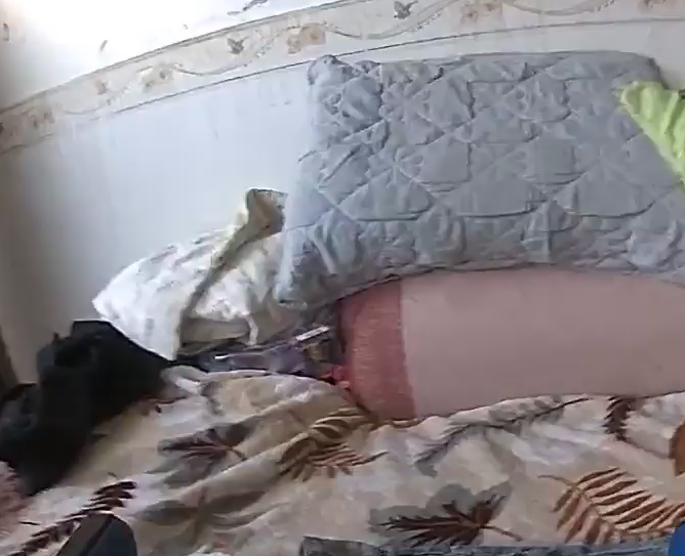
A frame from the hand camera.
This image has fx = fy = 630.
Tell me how far into the scene the spot at (x=199, y=59) sits, measured from the camera. Give it in cm. Roughly is fine.
=> 109
Verify: the spot at (x=448, y=360) has smaller depth from the camera than the spot at (x=313, y=501).
=> No.
Could you estimate how far the spot at (x=431, y=309) is from the camera? Give it in cm. Roughly is fine.
=> 82
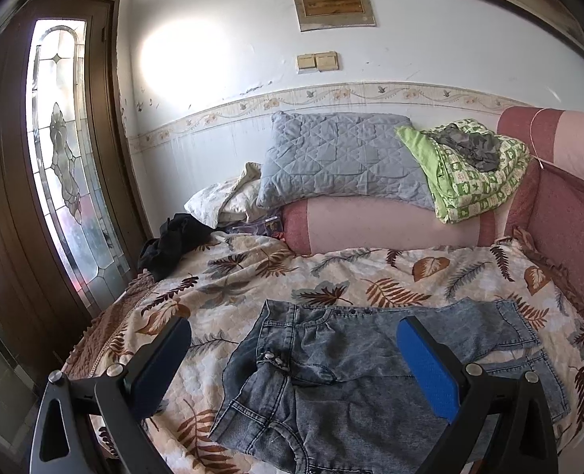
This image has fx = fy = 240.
Tell me how far into the scene the spot at (x=433, y=252) sits, measured from the camera. Give it in cm. Roughly is fine.
=> 69
Verify: the spot at (x=471, y=356) has smaller depth from the camera than the spot at (x=180, y=172).
=> Yes.
Could you estimate how far the spot at (x=153, y=127) is from the camera? Give it in cm. Roughly is fine.
=> 107
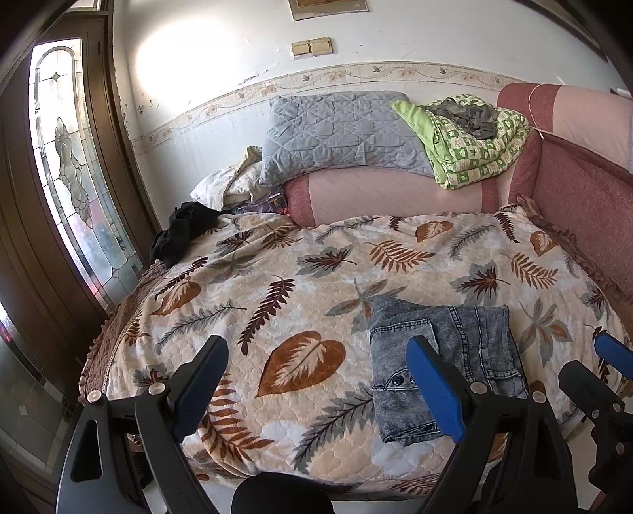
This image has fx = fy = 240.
Tell me how far into the scene the spot at (x=137, y=129) sits, measured from the camera. Give it in cm. Roughly is fine.
=> 91
Verify: the spot at (x=371, y=292) has smaller depth from the camera than the spot at (x=289, y=182).
=> Yes.
Could you estimate how far the spot at (x=317, y=85) is from the camera? Give it in cm. Roughly is fine.
=> 79
